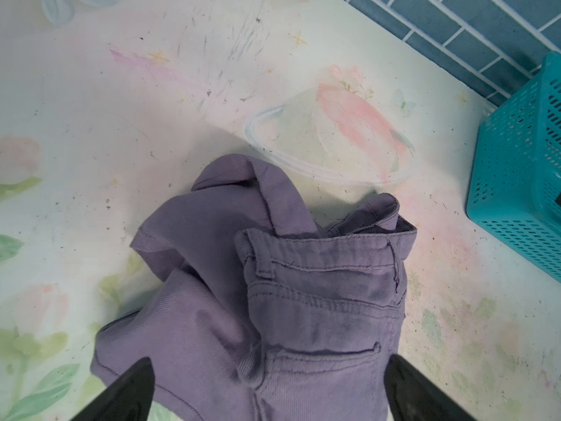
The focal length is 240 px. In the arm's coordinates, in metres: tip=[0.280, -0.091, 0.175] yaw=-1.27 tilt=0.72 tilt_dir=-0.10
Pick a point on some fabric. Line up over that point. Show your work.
Fabric: pixel (266, 331)
Spot straight below the gripper: (225, 318)
Error right in the picture ≈ 0.014 m
Error up in the picture ≈ 0.002 m
Picture right, in the arm's axes = (cos(yaw), sin(yaw)) = (cos(-1.27), sin(-1.27)) = (0.296, -0.955)
Picture up, in the arm's axes = (-sin(yaw), cos(yaw)) = (0.955, 0.296)
Move = error right × picture right + error up × picture up = 0.014 × (0.296, -0.955) + 0.002 × (0.955, 0.296) = (0.006, -0.013) m
Target = tip + move = (0.280, -0.091) + (0.006, -0.013) = (0.286, -0.104) m
Distance to move = √(0.006² + (-0.013)²) = 0.014 m
Lined up before moving (within 0.02 m)? 0.014 < 0.02, so yes
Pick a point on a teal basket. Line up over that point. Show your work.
Teal basket: pixel (544, 149)
Spot straight below the gripper: (225, 318)
Error right in the picture ≈ 0.407 m
Error up in the picture ≈ 0.181 m
Picture right, in the arm's axes = (cos(yaw), sin(yaw)) = (cos(-1.27), sin(-1.27)) = (0.296, -0.955)
Picture up, in the arm's axes = (-sin(yaw), cos(yaw)) = (0.955, 0.296)
Move = error right × picture right + error up × picture up = 0.407 × (0.296, -0.955) + 0.181 × (0.955, 0.296) = (0.293, -0.335) m
Target = tip + move = (0.280, -0.091) + (0.293, -0.335) = (0.573, -0.426) m
Distance to move = √(0.293² + (-0.335)²) = 0.445 m
Lined up before moving (within 0.02 m)? 0.445 ≥ 0.02, so no
